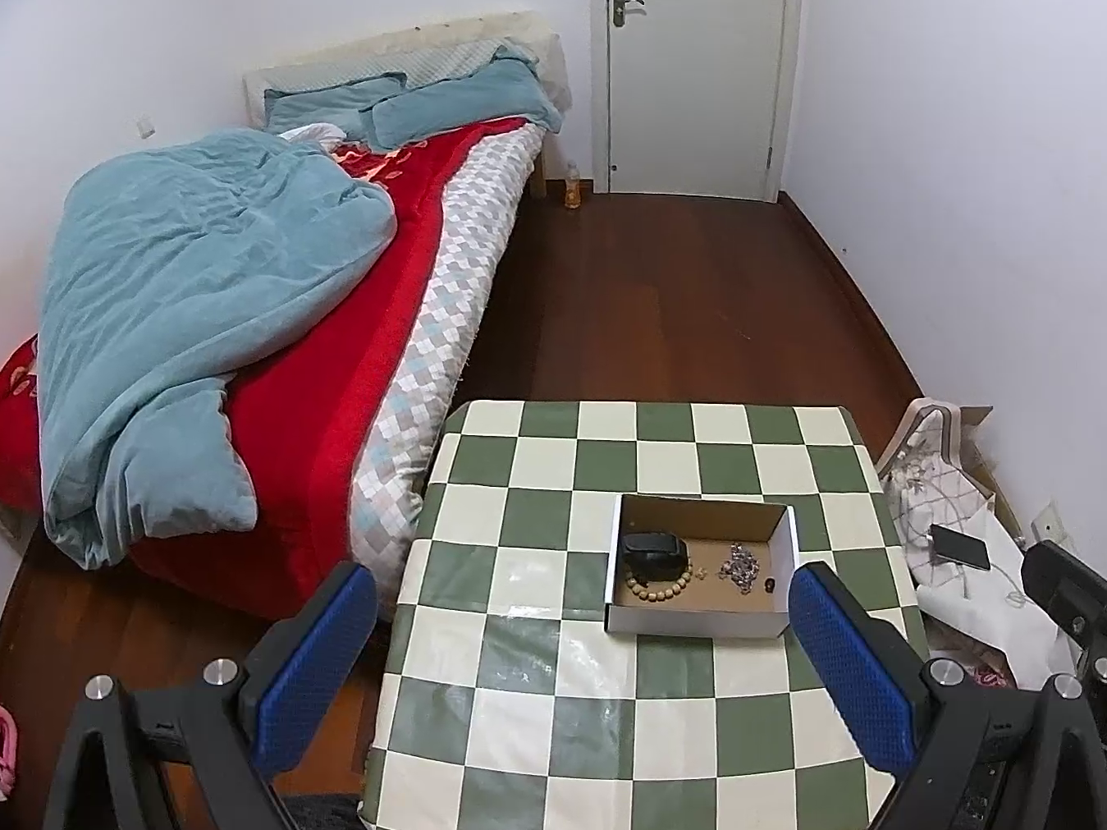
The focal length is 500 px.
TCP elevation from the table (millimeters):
353
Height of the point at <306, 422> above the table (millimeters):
55
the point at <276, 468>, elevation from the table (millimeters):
53
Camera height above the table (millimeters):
471
